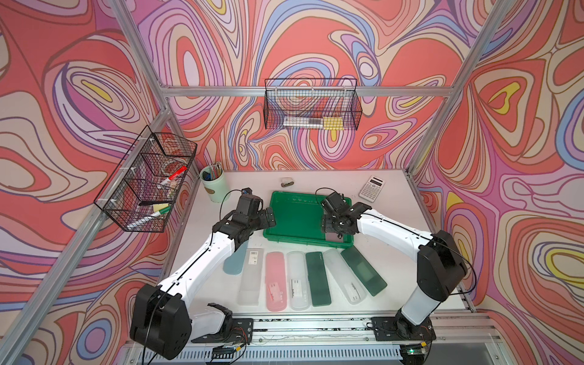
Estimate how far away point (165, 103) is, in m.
0.93
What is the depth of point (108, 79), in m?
0.68
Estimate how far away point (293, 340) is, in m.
0.74
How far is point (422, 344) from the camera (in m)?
0.72
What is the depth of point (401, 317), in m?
0.66
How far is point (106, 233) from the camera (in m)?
0.67
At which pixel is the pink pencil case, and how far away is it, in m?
(276, 262), 0.906 m
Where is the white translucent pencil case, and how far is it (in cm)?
(298, 296), 81.1 cm
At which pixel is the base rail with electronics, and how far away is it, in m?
(311, 339), 0.739 m
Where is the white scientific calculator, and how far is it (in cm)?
(370, 191), 112.2 cm
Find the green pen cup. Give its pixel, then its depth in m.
(213, 179), 0.997 m
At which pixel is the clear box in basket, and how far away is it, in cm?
(316, 122), 83.8 cm
